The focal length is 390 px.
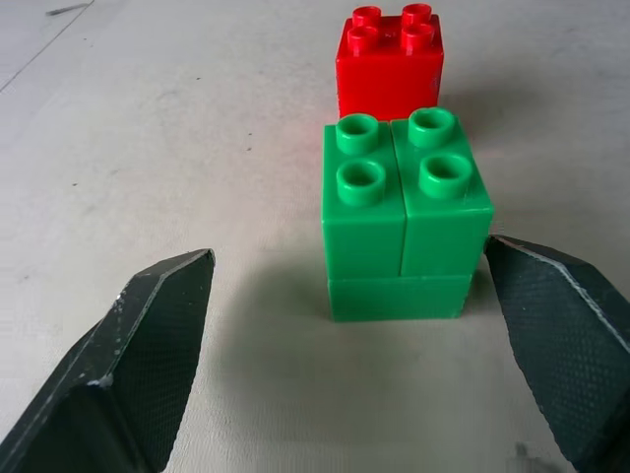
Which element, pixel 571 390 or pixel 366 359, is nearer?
pixel 571 390

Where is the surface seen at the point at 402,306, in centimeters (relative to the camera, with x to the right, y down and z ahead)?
(2.2, 1.7, 9.6)

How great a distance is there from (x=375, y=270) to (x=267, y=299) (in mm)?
35

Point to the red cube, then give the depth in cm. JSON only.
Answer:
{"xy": [390, 60], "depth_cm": 11.6}

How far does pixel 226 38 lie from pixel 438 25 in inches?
5.56

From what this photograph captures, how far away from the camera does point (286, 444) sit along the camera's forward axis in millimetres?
84

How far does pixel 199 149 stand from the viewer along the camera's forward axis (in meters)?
0.156

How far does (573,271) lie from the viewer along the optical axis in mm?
69

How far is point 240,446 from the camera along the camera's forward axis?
0.084m

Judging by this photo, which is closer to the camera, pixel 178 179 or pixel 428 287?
pixel 428 287

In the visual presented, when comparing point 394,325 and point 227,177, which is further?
point 227,177

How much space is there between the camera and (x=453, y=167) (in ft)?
0.264

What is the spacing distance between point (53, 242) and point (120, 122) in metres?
0.072

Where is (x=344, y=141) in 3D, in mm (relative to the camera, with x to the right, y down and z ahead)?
(7, -22, 87)

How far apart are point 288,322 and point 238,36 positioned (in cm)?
18.7

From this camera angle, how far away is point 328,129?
0.096 meters

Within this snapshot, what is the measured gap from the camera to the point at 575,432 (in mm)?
64

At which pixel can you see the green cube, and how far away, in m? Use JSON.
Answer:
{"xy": [400, 213], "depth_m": 0.076}

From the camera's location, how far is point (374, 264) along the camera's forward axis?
0.085 meters
